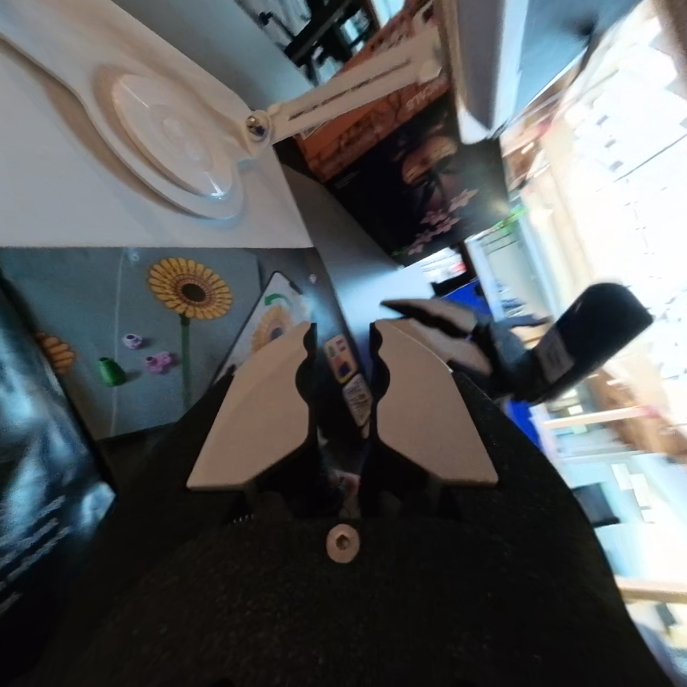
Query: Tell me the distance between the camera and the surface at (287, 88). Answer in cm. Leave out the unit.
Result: 34.2
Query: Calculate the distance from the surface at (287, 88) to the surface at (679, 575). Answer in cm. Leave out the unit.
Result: 545.4
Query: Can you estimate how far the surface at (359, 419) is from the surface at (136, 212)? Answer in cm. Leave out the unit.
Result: 19.1
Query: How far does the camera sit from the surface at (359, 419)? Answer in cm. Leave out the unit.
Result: 23.4
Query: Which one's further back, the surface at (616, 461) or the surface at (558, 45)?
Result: surface at (616, 461)
